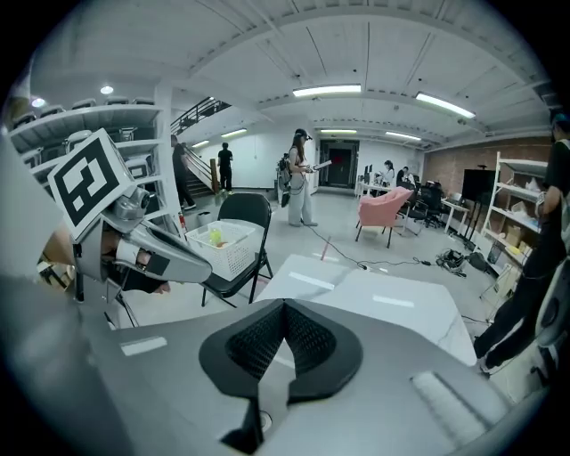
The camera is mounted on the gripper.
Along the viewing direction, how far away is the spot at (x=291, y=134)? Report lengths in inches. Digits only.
154.0
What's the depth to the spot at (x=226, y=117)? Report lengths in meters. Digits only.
3.505
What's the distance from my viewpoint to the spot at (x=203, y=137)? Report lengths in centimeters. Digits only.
481.2
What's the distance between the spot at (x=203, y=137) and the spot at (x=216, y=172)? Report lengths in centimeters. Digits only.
247.6
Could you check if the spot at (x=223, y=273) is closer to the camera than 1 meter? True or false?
true
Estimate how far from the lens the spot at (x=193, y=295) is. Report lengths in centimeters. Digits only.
98.2
